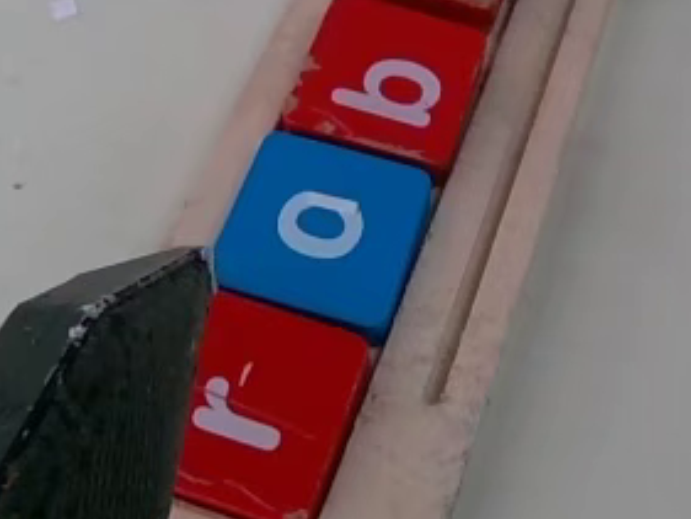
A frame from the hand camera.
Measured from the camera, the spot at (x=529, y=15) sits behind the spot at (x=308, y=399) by 36 mm.
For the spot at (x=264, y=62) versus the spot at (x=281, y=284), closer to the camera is the spot at (x=281, y=284).
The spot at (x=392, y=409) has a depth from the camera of 158 mm.
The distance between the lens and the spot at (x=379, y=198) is 170 mm.
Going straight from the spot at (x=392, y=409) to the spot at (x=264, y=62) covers 75 mm.
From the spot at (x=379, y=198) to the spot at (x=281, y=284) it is 23 mm.
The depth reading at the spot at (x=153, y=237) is 180 mm.
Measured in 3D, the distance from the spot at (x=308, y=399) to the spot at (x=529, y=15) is 90 mm.
